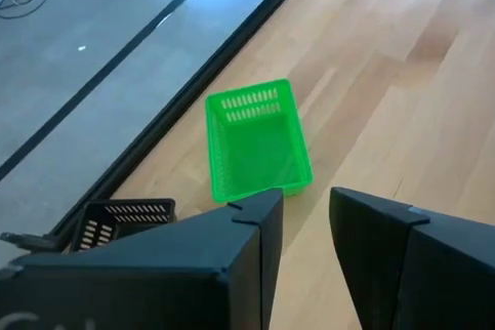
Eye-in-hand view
<question>Which direction, right or left, would you tug the black perforated basket seen at (x=125, y=222) to get it farther from the middle of the image?</question>
<answer>Left</answer>
<question>If the gripper is at the image centre, which way, right or left, must it move in the image to get away from the black perforated basket seen at (x=125, y=222)?</question>
<answer>Right</answer>
